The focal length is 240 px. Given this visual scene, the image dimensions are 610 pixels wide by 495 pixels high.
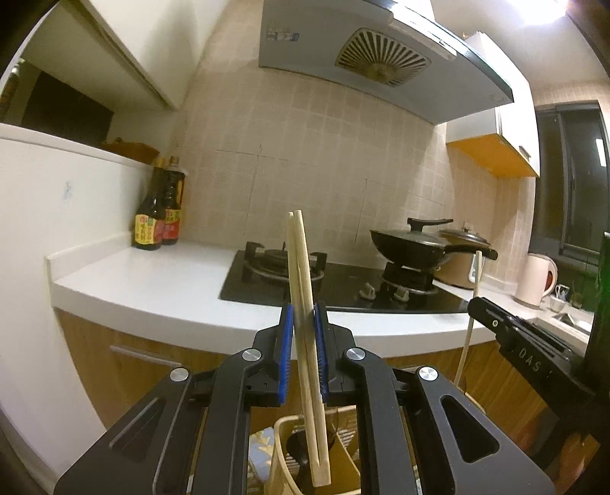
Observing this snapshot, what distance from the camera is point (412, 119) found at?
907 millimetres

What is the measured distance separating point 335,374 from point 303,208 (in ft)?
2.782

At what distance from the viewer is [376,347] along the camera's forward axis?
0.368m

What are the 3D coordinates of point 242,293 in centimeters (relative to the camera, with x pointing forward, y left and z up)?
(43.3, 11.8, -7.6)

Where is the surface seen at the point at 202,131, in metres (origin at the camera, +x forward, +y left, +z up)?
(0.751, 0.393, 0.468)

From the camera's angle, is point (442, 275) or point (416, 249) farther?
point (442, 275)

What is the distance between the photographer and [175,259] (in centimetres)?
55.3

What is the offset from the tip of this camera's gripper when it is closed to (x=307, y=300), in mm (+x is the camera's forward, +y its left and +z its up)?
(-3, -2, 8)

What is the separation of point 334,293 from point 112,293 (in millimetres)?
455

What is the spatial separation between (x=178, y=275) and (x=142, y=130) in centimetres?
69.0

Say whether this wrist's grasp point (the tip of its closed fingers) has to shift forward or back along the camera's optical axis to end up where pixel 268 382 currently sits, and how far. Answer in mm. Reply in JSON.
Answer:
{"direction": "back", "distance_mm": 60}

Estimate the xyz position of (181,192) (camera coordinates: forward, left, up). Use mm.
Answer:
(711, 426, 210)

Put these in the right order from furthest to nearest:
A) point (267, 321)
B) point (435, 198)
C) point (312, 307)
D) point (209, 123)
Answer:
point (435, 198) → point (209, 123) → point (267, 321) → point (312, 307)

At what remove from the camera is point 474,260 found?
800 millimetres

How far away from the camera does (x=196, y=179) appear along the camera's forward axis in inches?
31.00

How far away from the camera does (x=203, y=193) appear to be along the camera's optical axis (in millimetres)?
804

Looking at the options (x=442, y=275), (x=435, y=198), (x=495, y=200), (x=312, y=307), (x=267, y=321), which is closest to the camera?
(x=312, y=307)

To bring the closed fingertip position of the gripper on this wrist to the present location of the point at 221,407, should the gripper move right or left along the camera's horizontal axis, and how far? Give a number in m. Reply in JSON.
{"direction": "left", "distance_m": 0.024}

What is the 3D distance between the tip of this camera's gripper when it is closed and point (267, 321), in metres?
0.236

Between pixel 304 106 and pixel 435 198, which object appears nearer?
pixel 304 106

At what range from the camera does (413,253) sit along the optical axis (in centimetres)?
63.9

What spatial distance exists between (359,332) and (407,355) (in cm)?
13.0

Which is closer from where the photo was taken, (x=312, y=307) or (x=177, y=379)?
(x=177, y=379)

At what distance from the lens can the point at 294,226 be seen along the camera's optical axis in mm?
148

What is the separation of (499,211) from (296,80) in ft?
4.475

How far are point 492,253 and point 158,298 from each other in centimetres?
67.5

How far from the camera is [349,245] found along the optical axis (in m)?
0.962
